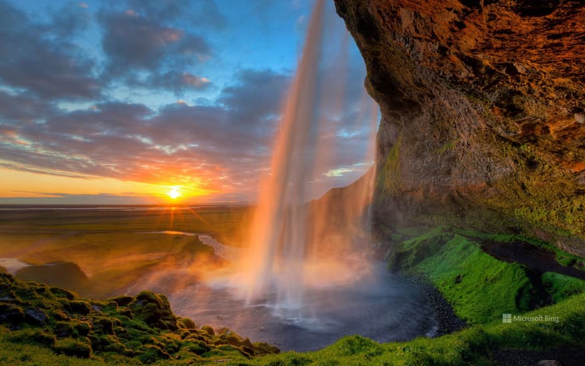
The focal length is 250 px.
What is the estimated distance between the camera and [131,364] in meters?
10.2

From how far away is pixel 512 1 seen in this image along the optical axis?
7.68m

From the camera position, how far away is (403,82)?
28.9 m

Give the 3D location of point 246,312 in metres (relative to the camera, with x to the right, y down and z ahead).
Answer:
(-4.06, 11.58, 22.70)

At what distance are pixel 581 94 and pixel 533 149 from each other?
9523 mm

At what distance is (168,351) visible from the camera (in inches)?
490

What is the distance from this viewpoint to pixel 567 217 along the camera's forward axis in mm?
23188

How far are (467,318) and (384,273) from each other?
46.4 ft

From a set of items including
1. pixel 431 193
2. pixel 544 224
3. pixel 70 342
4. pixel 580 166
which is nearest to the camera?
pixel 70 342

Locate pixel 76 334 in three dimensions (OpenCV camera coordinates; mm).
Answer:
(-9609, 6723, 11292)

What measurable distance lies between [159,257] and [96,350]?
40097 mm

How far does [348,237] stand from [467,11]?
2046 inches

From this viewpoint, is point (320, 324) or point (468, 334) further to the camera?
point (320, 324)

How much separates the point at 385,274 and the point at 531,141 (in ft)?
73.2

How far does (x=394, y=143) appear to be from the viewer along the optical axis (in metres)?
54.9

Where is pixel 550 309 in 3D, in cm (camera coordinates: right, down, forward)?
(1681, 824, 1640)

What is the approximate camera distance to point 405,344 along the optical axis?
12312 mm

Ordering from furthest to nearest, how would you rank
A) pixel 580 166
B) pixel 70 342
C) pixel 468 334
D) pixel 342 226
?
pixel 342 226
pixel 580 166
pixel 468 334
pixel 70 342

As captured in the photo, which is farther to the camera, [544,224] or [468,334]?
[544,224]

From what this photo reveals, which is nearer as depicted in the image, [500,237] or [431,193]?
[500,237]

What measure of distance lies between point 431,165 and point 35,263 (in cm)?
6186

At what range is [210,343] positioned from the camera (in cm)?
1437

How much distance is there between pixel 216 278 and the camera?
107 feet
